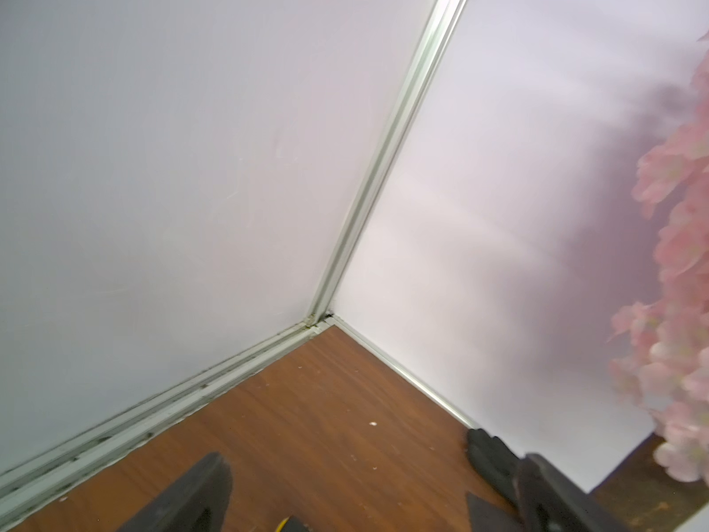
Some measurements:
The depth of the point at (519, 195) is 17.3 inches.
The depth gap between the point at (40, 494) and the farther point at (209, 324) is 5.4 inches.
The 3D distance between the point at (209, 324) and the point at (40, 494) comes to 7.0 inches.
For the point at (397, 150) versus the point at (290, 27), closer to the camera is the point at (290, 27).
Comparing the point at (385, 327) and the point at (640, 40), the more distant object is the point at (385, 327).
